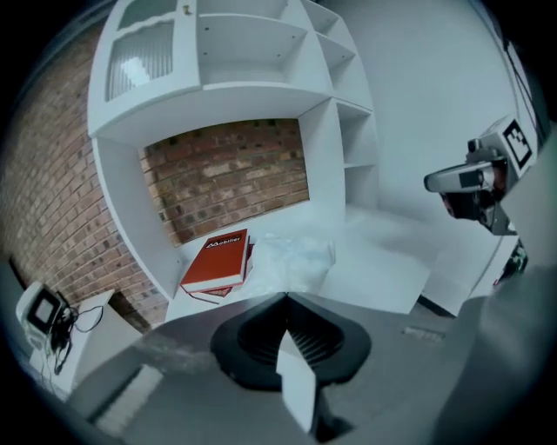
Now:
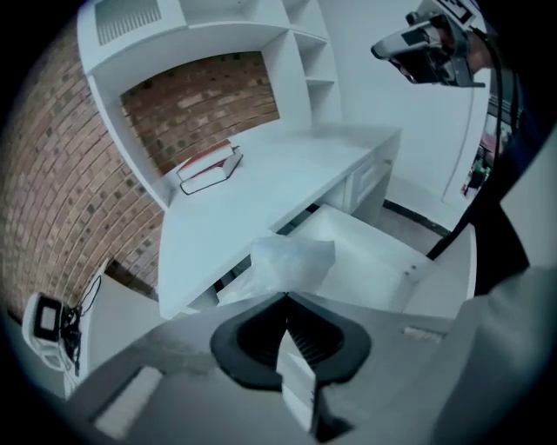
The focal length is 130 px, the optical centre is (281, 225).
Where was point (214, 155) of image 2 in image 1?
[219, 282]
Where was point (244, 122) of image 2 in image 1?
[271, 200]
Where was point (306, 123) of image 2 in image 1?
[338, 218]
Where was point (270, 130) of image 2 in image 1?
[297, 214]
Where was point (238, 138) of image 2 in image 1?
[262, 218]
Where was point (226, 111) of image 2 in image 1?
[254, 186]
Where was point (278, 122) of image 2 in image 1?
[307, 204]
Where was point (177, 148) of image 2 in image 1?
[197, 218]
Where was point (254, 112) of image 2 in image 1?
[284, 189]
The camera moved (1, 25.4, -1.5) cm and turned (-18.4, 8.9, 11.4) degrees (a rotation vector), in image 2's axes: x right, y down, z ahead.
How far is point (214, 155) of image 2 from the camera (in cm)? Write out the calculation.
In image 1: (219, 282)
Lens distortion: too large to triangulate
Depth by eye ~ 29.2 cm
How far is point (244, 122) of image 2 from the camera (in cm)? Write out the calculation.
In image 1: (271, 200)
Lens distortion: too large to triangulate
Depth by eye ~ 59.2 cm
